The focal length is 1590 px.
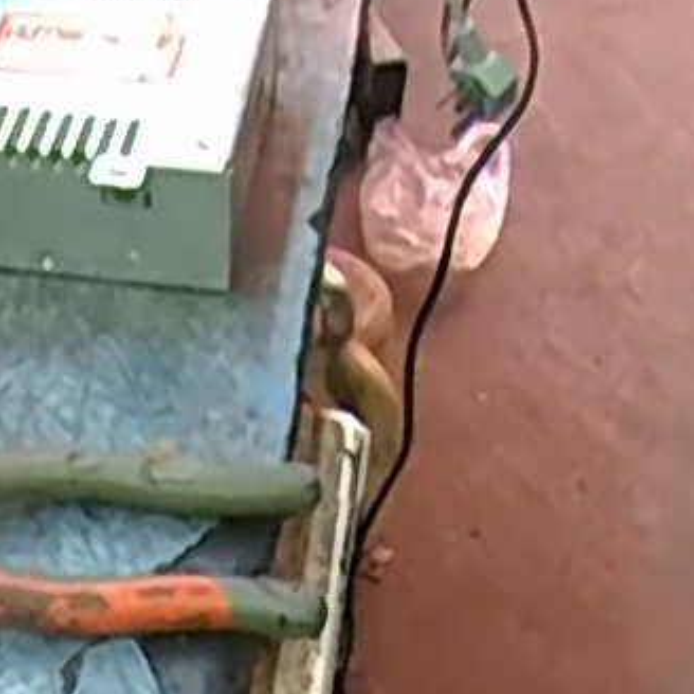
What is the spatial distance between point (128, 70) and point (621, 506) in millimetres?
1115

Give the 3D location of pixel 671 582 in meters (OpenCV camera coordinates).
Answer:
(0.304, 0.222, 1.510)

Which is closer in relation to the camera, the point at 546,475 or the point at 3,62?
the point at 3,62

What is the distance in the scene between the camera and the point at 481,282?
5.881 ft

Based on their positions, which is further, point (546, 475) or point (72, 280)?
point (546, 475)

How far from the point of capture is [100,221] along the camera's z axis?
503mm

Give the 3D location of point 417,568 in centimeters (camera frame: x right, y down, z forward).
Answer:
(6.5, 20.5, 147.3)

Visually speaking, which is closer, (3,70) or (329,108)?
(3,70)

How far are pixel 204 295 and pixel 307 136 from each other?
3.78 inches

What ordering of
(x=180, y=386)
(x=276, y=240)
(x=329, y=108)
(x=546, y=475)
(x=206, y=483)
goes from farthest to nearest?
(x=546, y=475), (x=329, y=108), (x=276, y=240), (x=180, y=386), (x=206, y=483)

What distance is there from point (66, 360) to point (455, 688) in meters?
0.986

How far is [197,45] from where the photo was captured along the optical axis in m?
0.524

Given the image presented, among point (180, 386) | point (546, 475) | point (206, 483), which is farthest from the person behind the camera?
point (546, 475)

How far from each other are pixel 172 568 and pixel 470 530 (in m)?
1.102

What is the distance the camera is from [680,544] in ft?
5.087

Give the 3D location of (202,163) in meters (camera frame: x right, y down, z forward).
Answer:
(-0.044, -0.056, 0.482)

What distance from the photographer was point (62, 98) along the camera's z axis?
0.505 metres

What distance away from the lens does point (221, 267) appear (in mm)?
504

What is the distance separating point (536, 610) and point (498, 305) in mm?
408

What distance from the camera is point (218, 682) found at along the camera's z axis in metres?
0.406

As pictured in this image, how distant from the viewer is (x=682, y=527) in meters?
1.572

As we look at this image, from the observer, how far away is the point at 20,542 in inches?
16.93

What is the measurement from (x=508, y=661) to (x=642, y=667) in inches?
4.74
